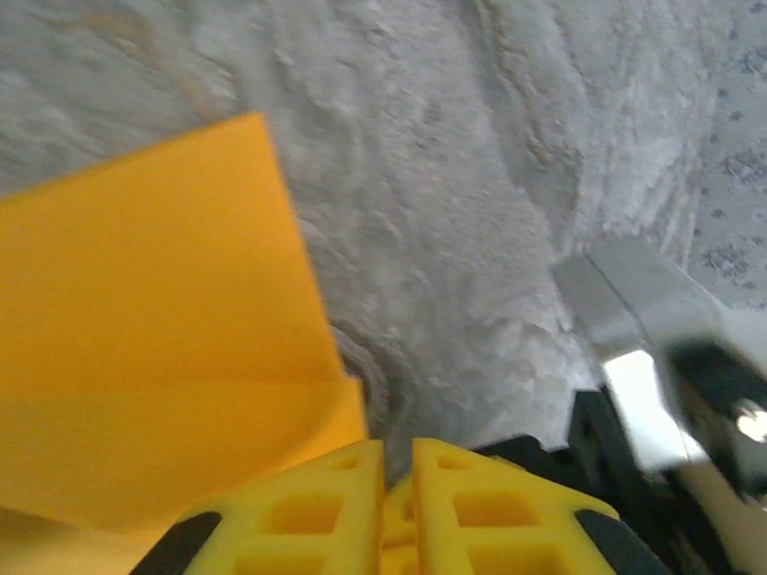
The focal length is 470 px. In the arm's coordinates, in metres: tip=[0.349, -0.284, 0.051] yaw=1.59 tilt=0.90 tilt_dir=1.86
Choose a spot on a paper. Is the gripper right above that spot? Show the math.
Paper: pixel (156, 336)
Going straight down, the gripper lands at: (297, 415)
Offset right in the picture ≈ -0.029 m
Offset up in the picture ≈ 0.029 m
Picture right, in the arm's axes = (cos(yaw), sin(yaw)) = (cos(1.59), sin(1.59)) = (-0.019, 1.000)
Picture up, in the arm's axes = (-sin(yaw), cos(yaw)) = (-1.000, -0.019)
Move = offset right * picture right + offset up * picture up = -0.029 * (-0.019, 1.000) + 0.029 * (-1.000, -0.019) = (-0.028, -0.030) m
Goal = tip + move = (0.349, -0.284) + (-0.028, -0.030) = (0.321, -0.314) m
Length of the move = sqrt((-0.028)^2 + (-0.030)^2) = 0.041 m
Lined up (within 0.02 m)? 0.041 >= 0.02, so no
